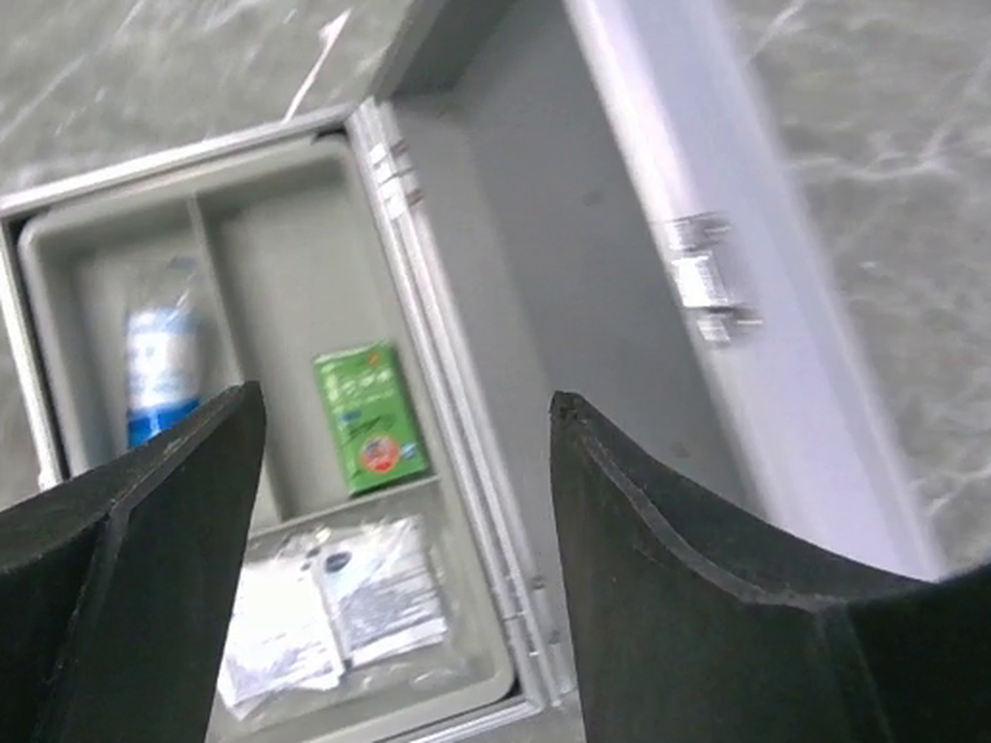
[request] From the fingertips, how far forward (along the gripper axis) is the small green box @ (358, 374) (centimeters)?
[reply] 12.2 centimeters
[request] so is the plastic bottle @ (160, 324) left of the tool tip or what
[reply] yes
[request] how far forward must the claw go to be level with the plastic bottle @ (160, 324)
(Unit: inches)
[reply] 5.1 inches
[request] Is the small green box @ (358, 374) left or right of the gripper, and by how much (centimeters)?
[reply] left by 2.6 centimeters
